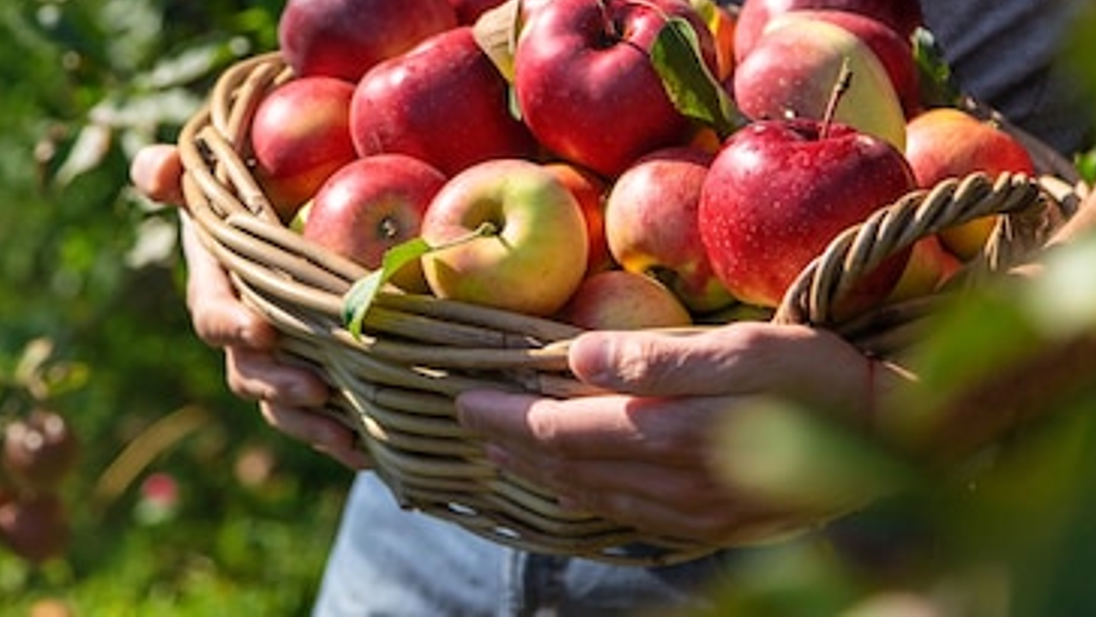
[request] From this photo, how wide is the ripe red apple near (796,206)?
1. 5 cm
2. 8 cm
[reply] 2. 8 cm
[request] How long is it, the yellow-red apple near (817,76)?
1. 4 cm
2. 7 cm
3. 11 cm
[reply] 2. 7 cm
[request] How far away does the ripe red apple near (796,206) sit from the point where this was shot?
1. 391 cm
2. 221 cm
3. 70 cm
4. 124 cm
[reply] 4. 124 cm
